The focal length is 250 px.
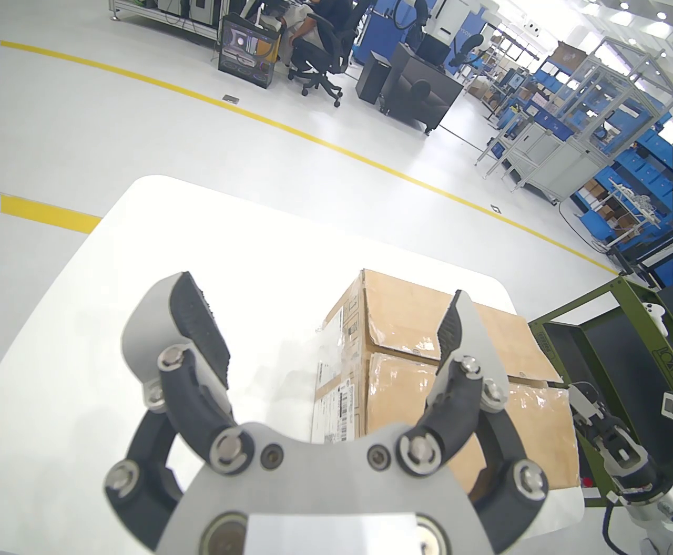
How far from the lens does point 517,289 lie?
6.680ft

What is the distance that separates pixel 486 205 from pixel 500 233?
43.7 cm

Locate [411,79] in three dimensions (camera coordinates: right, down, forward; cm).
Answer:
(101.0, -240.4, 288.5)

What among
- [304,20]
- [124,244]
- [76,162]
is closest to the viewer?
[124,244]

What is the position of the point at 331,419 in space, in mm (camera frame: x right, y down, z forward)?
(5, 165, 295)

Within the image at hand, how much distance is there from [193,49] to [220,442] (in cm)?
338.3

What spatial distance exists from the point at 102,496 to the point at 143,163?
155.9cm

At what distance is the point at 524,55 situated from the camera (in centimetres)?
444.9

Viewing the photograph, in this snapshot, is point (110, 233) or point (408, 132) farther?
point (408, 132)

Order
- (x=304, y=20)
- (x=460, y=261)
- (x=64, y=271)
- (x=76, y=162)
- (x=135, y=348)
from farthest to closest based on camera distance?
(x=304, y=20), (x=460, y=261), (x=76, y=162), (x=64, y=271), (x=135, y=348)

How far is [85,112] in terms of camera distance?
1340 mm

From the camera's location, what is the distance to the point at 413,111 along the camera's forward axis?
313.7cm

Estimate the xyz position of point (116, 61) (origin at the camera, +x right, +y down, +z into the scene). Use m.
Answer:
(-1.609, -1.675, 1.722)

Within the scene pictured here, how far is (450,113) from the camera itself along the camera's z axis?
439.1 cm

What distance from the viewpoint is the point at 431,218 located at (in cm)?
212.6

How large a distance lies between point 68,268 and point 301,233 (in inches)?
16.00

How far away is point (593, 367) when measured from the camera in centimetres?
103.0

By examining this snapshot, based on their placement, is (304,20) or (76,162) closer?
(76,162)

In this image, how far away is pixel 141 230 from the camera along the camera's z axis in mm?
432

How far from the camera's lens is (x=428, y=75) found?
2.86 m

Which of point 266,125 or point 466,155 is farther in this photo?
point 466,155

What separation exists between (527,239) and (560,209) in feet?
7.05

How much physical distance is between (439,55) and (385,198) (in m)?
2.39
